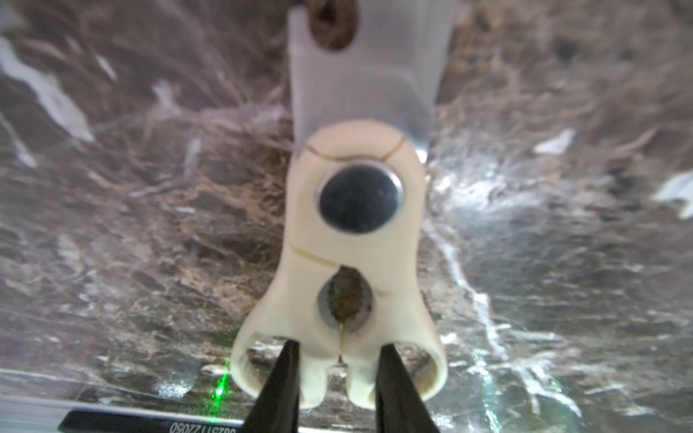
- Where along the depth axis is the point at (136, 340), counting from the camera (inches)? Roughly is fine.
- 4 inches
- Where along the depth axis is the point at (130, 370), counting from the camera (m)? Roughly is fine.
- 0.13 meters
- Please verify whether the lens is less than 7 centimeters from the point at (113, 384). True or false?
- false
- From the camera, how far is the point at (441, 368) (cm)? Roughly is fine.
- 8 centimeters
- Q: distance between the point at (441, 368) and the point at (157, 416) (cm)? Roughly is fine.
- 21 centimeters
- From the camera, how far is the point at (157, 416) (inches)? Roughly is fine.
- 7 inches
